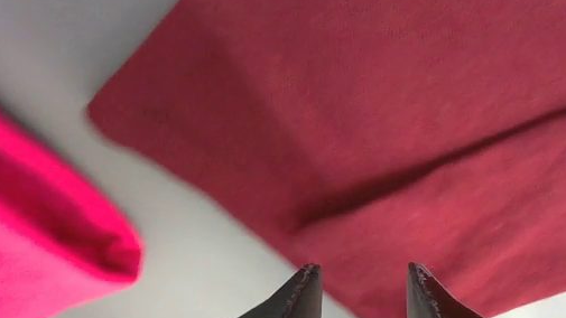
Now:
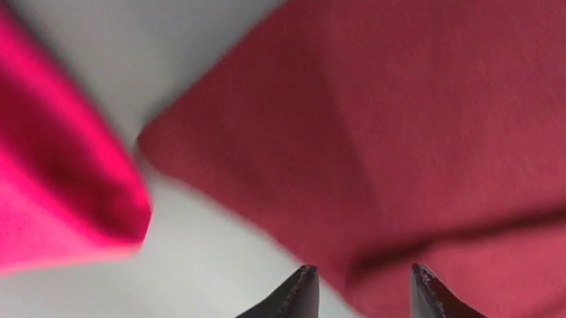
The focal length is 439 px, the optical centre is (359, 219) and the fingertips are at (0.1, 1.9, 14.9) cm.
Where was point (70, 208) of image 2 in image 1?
[74, 259]
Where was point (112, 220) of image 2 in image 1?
[110, 264]
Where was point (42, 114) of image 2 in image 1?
[39, 187]
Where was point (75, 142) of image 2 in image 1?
[70, 206]
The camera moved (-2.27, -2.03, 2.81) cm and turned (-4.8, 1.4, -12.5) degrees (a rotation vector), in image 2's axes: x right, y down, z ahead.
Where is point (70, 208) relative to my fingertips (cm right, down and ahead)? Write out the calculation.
Match in image 1: (74, 259)
Lens distortion: small
Corrected for the turn = (74, 259) rotated by (4.8, -1.4, 12.5) degrees = (60, 158)
Parallax in y = 158 - 208 = -50 px
Pixels from centre = 158 - 219 = -61 px
Depth = (focal length * move down - pixels from centre * move ahead) / parallax = (439 * (-2.03) - (-61) * 2.81) / (-50) = (-891.17 - (-171.41)) / (-50) = -719.76 / (-50) = 14.4 cm
Right of the camera = (x - centre x) * depth / focal length = (70 - 359) * 14.4 / 439 = -9.5 cm
Down from the camera = (y - centre y) * depth / focal length = (208 - 219) * 14.4 / 439 = -0.4 cm
Offset = (right, down, depth) - fingertips = (-9.5, -0.4, 14.4) - (0.1, 1.9, 14.9) = (-9.6, -2.3, -0.5) cm
If I closed now, would that point be between the fingertips? no
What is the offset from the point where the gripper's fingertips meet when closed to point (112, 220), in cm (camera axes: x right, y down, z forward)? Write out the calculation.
Match in image 1: (110, 264)
Lens distortion: small
Corrected for the turn = (110, 264) rotated by (4.8, -1.4, 12.5) degrees = (96, 171)
Parallax in y = 171 - 220 = -49 px
Pixels from centre = 171 - 219 = -48 px
Depth = (focal length * move down - pixels from centre * move ahead) / parallax = (439 * (-2.03) - (-48) * 2.81) / (-49) = (-891.17 - (-134.88)) / (-49) = -756.29 / (-49) = 15.4 cm
Right of the camera = (x - centre x) * depth / focal length = (112 - 359) * 15.4 / 439 = -8.7 cm
Down from the camera = (y - centre y) * depth / focal length = (220 - 219) * 15.4 / 439 = 0.0 cm
Offset = (right, down, depth) - fingertips = (-8.7, 0.0, 15.4) - (0.1, 1.9, 14.9) = (-8.8, -1.9, 0.5) cm
If I closed now, would that point be between the fingertips? no
